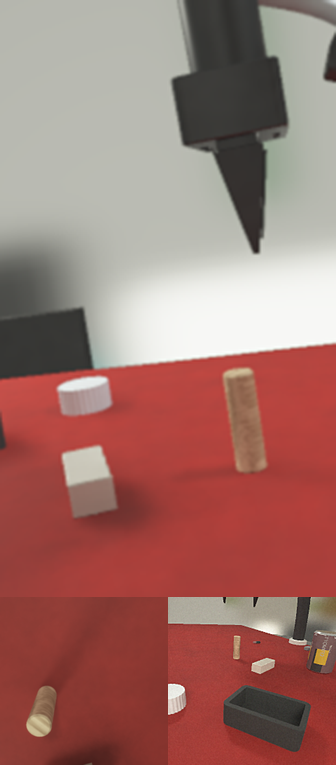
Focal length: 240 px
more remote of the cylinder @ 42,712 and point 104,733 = point 104,733
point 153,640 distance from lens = 24.8 centimetres
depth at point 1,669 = 25.0 centimetres
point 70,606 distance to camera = 23.4 centimetres
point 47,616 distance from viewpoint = 23.5 centimetres
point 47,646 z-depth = 24.5 centimetres
